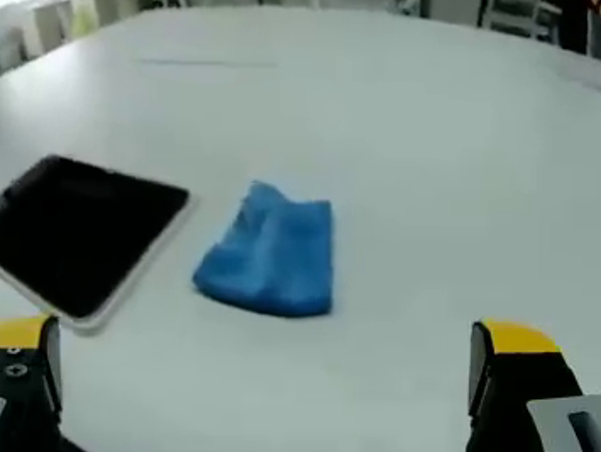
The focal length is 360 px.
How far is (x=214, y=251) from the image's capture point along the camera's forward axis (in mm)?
256

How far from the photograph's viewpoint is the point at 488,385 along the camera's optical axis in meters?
0.08

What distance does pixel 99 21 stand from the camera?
293.8 cm

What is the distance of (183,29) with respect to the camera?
82.1cm

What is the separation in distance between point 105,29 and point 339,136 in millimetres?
1023

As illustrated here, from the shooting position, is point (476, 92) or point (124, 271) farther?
point (476, 92)

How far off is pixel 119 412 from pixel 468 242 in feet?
0.94

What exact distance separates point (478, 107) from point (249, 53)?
0.44 meters

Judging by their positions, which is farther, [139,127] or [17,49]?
[17,49]

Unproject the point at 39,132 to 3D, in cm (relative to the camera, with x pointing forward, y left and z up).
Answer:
(40.9, 38.2, 12.4)

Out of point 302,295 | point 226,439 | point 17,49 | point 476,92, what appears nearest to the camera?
point 226,439

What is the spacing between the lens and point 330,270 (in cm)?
25.5

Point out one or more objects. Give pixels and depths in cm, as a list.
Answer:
- blue cloth (268, 251): 25.3 cm

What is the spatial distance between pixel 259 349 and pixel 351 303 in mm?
70

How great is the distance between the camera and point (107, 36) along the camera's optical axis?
0.84 meters

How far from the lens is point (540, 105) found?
1.649 feet

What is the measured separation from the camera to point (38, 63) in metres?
0.70

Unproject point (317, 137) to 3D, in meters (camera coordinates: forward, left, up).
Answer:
(0.398, -0.020, 0.099)
